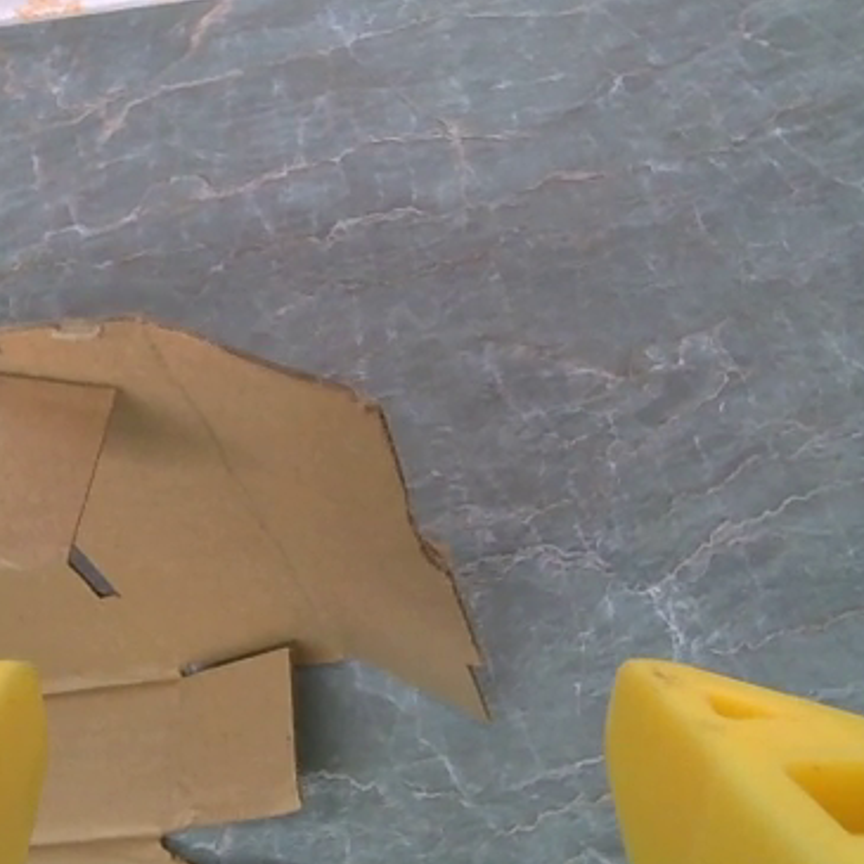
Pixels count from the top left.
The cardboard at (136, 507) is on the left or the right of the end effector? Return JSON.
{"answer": "left"}
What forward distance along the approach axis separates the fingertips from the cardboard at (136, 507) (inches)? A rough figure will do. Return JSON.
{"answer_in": 5}
